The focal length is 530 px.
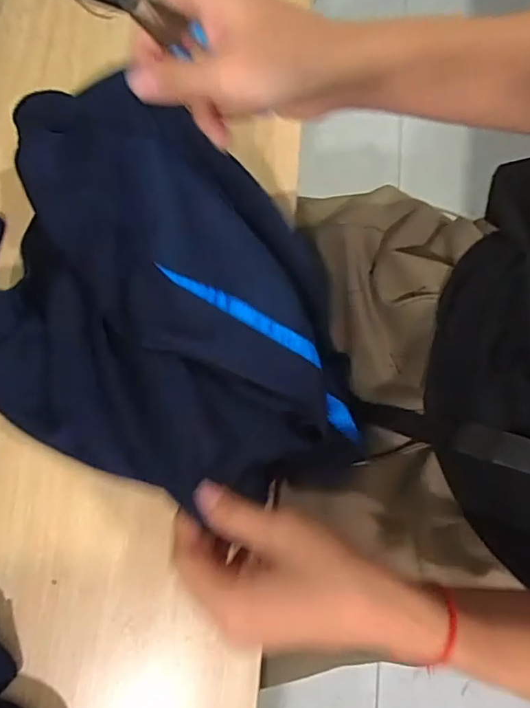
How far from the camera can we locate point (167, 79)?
335 mm

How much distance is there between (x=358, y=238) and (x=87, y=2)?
365 millimetres

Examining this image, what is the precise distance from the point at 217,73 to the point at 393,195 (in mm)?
305

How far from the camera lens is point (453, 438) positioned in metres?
0.40

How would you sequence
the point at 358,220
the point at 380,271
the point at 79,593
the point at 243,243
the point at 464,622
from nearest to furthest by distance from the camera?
the point at 464,622 < the point at 243,243 < the point at 79,593 < the point at 380,271 < the point at 358,220

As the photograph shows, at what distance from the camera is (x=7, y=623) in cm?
42.1

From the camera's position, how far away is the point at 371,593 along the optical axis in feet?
1.03

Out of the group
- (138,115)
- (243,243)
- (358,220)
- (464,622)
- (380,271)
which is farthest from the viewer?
(358,220)

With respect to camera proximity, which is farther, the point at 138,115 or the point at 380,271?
the point at 380,271

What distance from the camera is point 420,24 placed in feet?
1.09

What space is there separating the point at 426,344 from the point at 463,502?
0.13m

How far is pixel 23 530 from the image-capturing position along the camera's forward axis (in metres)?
0.43

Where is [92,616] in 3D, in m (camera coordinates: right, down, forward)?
(-0.141, 0.213, 0.431)

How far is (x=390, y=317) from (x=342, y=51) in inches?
10.13

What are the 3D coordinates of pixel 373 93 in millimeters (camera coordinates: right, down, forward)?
(71, -170, 349)

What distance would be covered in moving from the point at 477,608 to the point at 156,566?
0.806 ft

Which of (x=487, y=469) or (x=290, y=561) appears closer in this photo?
(x=290, y=561)

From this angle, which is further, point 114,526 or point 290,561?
point 114,526

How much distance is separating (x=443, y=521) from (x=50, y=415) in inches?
12.75

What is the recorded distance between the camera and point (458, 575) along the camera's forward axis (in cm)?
43.8

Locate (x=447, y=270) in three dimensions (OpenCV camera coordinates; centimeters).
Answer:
(15.5, -7.2, 46.3)

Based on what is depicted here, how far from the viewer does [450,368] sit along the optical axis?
40.5 centimetres

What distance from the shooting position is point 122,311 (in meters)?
0.41
